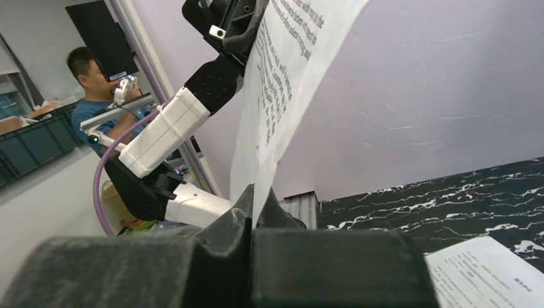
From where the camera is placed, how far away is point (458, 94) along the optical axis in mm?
663

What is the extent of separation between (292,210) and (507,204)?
48.9 cm

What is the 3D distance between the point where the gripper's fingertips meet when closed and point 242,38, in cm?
15.6

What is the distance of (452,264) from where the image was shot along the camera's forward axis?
1.600 ft

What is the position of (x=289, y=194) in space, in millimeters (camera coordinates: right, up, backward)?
(50, -113, -848)

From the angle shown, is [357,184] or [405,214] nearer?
[405,214]

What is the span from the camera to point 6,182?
1854mm

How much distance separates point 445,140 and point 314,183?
36.4 centimetres

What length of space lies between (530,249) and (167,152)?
2.053 feet

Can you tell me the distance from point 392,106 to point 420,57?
12.6 cm

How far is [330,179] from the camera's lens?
31.84 inches

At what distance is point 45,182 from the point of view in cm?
205.3

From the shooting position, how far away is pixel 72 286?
0.029 metres

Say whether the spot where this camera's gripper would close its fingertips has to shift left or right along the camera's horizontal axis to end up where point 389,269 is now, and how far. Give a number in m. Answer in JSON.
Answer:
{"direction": "right", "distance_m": 0.021}

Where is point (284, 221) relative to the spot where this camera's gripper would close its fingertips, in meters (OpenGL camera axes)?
(0.012, -0.004, 0.058)

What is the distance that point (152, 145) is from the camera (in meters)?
0.431

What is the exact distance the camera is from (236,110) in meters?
0.739

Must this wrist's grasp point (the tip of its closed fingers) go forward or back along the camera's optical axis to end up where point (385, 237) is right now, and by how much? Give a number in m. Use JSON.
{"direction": "back", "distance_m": 0.117}

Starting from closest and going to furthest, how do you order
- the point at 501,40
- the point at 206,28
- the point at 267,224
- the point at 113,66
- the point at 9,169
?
the point at 267,224, the point at 206,28, the point at 501,40, the point at 113,66, the point at 9,169

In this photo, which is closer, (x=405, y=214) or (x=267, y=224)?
(x=267, y=224)

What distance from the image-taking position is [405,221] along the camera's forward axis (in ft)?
2.023

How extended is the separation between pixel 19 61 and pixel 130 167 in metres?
2.582

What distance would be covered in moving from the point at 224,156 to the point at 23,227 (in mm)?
1923

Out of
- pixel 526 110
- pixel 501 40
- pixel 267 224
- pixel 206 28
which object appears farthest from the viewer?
pixel 526 110

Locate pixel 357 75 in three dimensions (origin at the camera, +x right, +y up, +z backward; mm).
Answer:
(207, 198, -673)

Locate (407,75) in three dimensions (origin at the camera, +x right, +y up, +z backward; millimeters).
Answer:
(323, 195, -659)

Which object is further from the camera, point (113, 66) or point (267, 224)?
point (113, 66)
